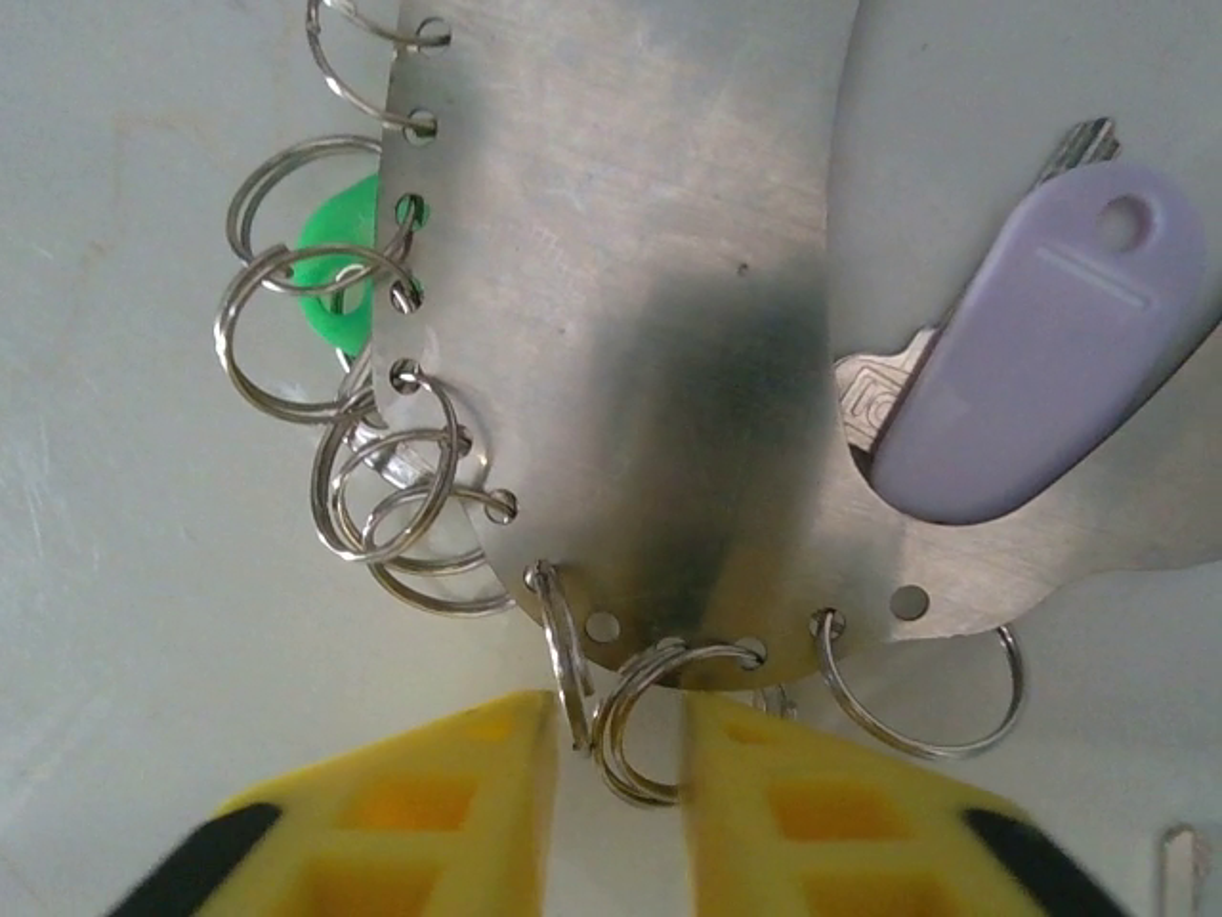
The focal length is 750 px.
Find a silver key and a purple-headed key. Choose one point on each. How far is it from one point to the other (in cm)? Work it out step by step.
Silver key: at (871, 381), depth ≈ 8.8 cm
Purple-headed key: at (1066, 319), depth ≈ 8.3 cm
Difference in the image plane ≈ 2.2 cm
Depth difference = 8.8 − 8.3 = 0.5 cm
Total distance = √(difference in the image plane² + depth difference²) = √(2.2² + 0.5²) = 2.3 cm
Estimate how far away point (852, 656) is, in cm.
9.2
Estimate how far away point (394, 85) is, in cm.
8.6
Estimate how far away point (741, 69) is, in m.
0.08
